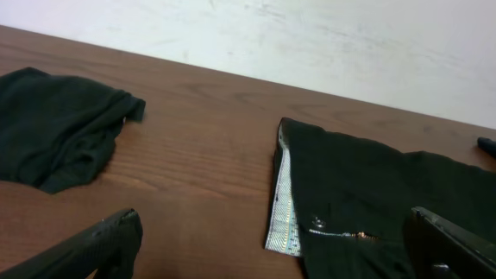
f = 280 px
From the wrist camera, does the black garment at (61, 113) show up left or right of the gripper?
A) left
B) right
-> A) left
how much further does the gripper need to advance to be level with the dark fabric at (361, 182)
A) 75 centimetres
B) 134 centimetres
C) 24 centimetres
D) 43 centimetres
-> C) 24 centimetres
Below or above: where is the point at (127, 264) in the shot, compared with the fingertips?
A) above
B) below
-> B) below
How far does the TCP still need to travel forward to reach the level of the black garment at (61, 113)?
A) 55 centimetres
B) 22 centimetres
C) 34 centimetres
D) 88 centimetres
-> B) 22 centimetres
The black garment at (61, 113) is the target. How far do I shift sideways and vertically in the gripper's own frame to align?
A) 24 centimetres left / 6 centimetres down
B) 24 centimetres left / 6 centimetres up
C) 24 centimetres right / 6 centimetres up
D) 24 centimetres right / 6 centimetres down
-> A) 24 centimetres left / 6 centimetres down
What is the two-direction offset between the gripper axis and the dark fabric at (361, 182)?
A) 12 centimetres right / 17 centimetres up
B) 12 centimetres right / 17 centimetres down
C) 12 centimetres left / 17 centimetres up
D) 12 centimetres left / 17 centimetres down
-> B) 12 centimetres right / 17 centimetres down
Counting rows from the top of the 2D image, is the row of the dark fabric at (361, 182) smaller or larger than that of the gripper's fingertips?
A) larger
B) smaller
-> B) smaller
